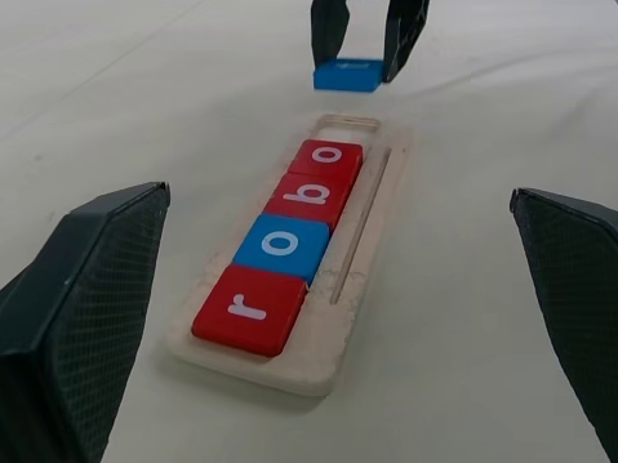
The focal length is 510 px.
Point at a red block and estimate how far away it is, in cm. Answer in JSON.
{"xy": [249, 311], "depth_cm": 17.3}
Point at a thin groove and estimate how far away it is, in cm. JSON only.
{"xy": [381, 169], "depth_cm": 25.1}
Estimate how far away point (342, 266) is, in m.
0.20
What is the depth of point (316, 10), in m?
0.28
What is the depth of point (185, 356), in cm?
17.0
